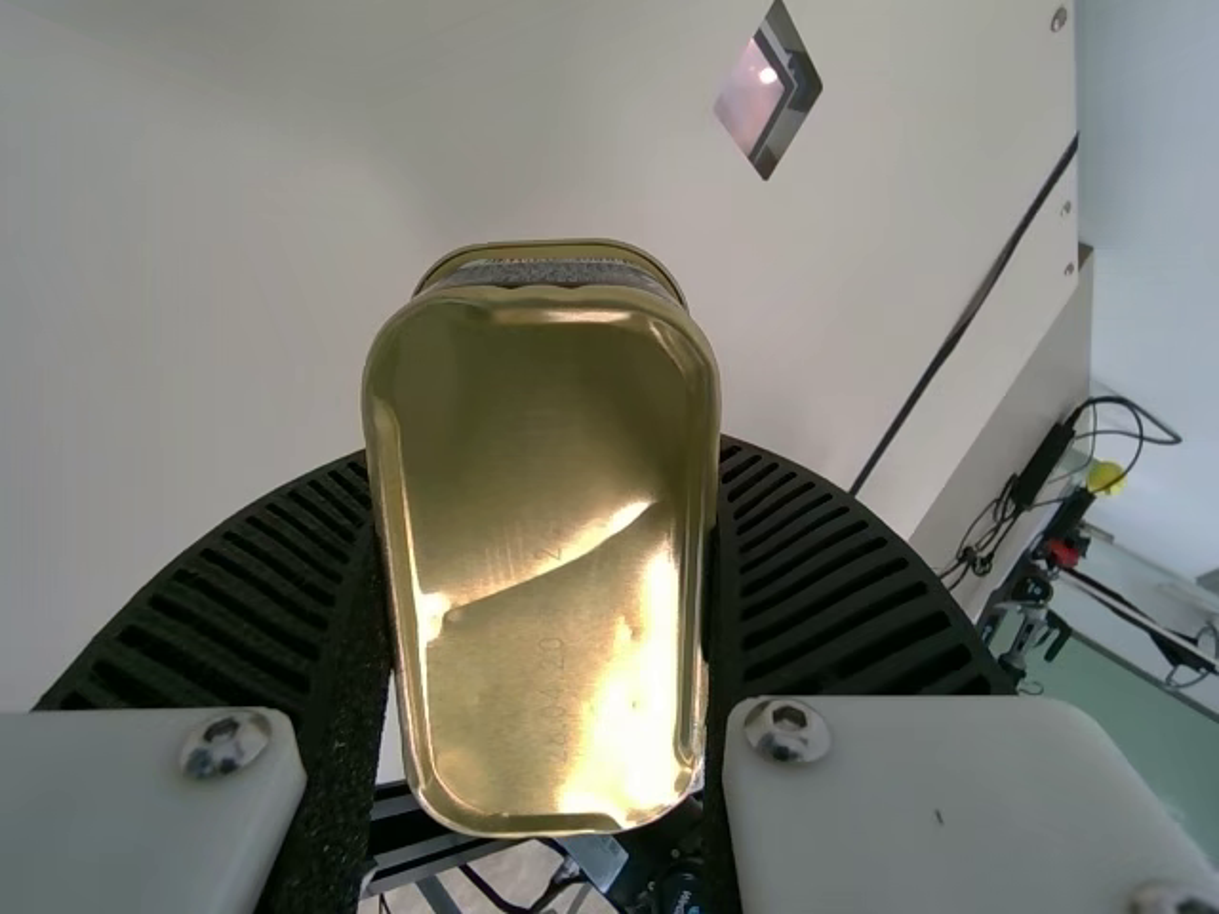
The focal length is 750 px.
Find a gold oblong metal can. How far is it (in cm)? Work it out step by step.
Position in the image: (543, 379)
Edge pixels: (381, 543), (707, 533)
Apparent size = √((707 - 381)² + (543 - 533)²) = 326 px
Real size ≈ 4.6 cm
Distance = focal length · real size / apparent size = 750 · 4.6 / 326 = 10.6 cm
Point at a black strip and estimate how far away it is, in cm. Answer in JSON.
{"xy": [1069, 157], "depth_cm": 62.4}
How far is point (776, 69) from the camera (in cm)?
31.6
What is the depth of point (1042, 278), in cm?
74.7
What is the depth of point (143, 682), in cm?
8.0
